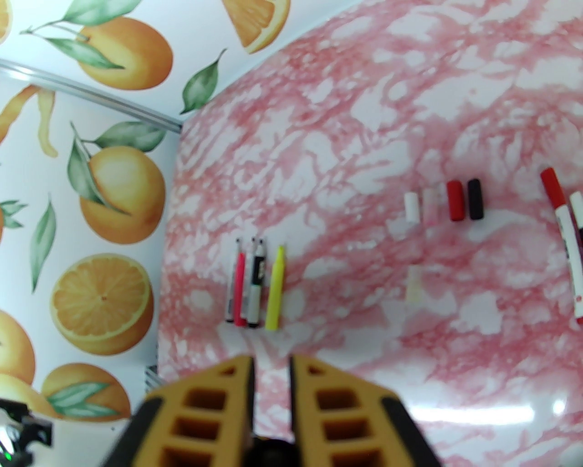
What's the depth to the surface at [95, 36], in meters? ~0.501 m
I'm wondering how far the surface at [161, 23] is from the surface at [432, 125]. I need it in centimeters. ~55.6 cm
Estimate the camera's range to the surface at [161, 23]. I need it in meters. ~0.503 m
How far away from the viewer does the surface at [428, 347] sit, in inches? ~9.8 in
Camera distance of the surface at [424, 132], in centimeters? ~30.1 cm
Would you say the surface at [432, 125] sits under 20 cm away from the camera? no
